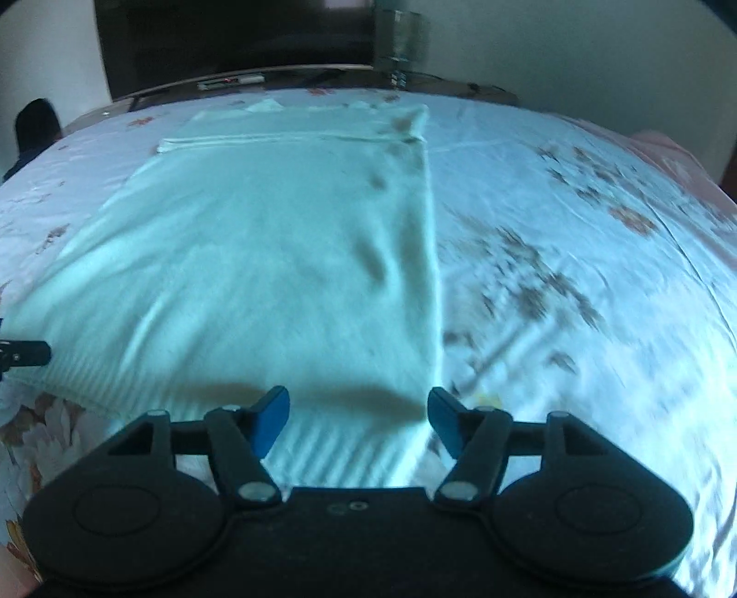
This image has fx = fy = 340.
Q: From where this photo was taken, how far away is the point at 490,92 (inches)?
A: 39.2 in.
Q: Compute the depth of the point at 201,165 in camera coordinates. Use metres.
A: About 0.359 m.
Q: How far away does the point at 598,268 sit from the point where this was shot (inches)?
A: Maybe 10.0 in.
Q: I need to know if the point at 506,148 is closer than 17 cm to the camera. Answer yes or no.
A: no
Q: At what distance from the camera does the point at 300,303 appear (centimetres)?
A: Looks like 21.7 cm.
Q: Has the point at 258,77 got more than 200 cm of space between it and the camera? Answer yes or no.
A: no
